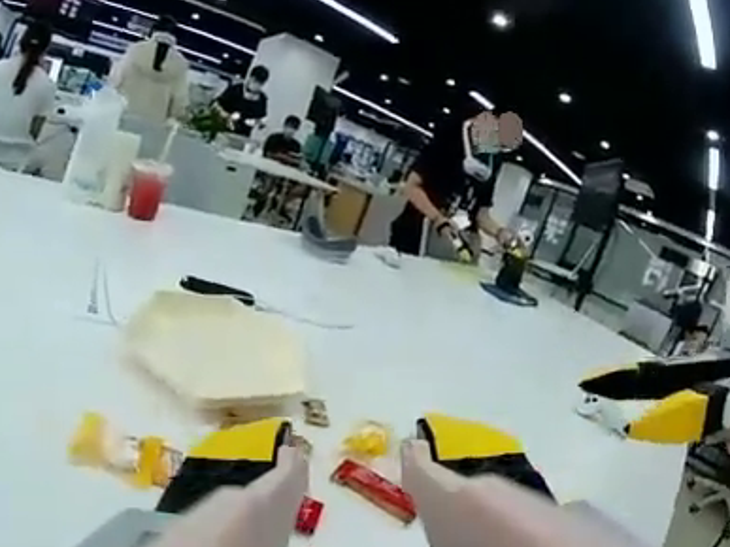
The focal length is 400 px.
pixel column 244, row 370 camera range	0.42 m.
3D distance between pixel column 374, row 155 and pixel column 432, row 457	6.12 m.
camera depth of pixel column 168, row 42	1.88 m.
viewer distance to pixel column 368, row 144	5.90 m.
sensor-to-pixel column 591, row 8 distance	2.29 m.
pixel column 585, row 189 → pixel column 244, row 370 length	2.22 m.
